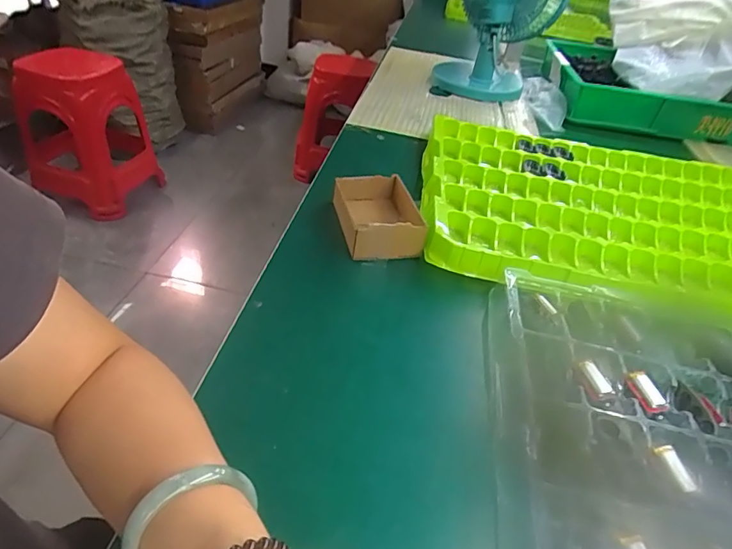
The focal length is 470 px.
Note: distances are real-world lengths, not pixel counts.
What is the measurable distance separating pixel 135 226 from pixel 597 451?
5.595 ft

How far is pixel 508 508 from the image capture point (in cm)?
31.2

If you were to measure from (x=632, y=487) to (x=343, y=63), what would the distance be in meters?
1.889

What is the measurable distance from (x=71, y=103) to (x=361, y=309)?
1568 mm

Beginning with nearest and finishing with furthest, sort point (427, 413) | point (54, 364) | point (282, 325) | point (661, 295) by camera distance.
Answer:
1. point (54, 364)
2. point (427, 413)
3. point (282, 325)
4. point (661, 295)

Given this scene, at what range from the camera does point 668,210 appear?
673mm

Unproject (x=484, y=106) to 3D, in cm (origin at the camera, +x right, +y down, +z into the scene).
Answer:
(23.5, -33.4, 94.3)

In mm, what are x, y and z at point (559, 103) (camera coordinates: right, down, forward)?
(374, -330, 918)

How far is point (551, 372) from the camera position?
15.71 inches

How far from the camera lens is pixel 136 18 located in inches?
75.83

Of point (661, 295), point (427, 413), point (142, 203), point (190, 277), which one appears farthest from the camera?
point (142, 203)

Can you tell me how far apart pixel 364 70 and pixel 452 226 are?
145.5 cm

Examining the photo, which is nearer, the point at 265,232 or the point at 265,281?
the point at 265,281

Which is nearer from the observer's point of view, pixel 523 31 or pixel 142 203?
pixel 523 31

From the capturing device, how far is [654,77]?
0.913 meters

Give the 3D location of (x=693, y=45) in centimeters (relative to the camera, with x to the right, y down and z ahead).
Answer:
(59.7, -41.7, 86.5)

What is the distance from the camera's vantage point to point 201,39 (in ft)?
7.035

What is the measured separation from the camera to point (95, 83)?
166.3 cm

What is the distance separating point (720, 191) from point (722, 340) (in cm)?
39.4

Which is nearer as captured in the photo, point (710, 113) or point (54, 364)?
point (54, 364)

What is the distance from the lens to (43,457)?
0.474 meters

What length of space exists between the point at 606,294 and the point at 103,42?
84.55 inches

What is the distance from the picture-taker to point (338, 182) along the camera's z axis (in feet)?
1.887
